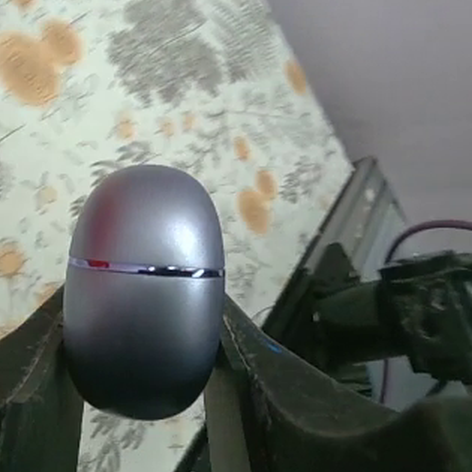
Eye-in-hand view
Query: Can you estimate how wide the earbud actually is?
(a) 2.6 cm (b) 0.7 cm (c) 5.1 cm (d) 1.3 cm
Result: (a)
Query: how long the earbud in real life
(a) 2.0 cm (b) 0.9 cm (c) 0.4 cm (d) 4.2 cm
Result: (d)
